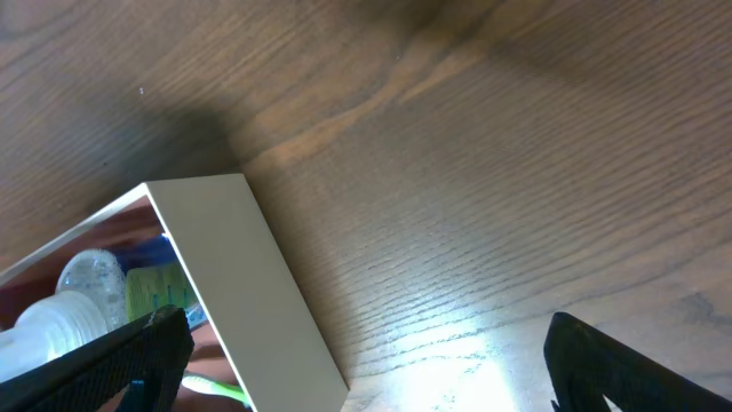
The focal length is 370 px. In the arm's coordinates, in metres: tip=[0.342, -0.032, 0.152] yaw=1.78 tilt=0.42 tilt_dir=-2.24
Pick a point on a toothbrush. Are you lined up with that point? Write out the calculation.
Toothbrush: at (197, 382)
Going straight down, the gripper lands at: (430, 230)
Error right in the image ~ -0.189 m
Error up in the image ~ -0.139 m
Image right, in the arm's axes = (cos(yaw), sin(yaw)) = (cos(1.78), sin(1.78)) = (-0.208, 0.978)
Image up, in the arm's axes = (-sin(yaw), cos(yaw)) = (-0.978, -0.208)
Move = error right * image right + error up * image up = -0.189 * (-0.208, 0.978) + (-0.139) * (-0.978, -0.208) = (0.175, -0.156) m
New position = tip + move = (0.342, -0.032) + (0.175, -0.156) = (0.517, -0.188) m
Length of the move = sqrt(0.175**2 + (-0.156)**2) = 0.234 m
Lined up (within 0.02 m)? 0.234 >= 0.02, so no
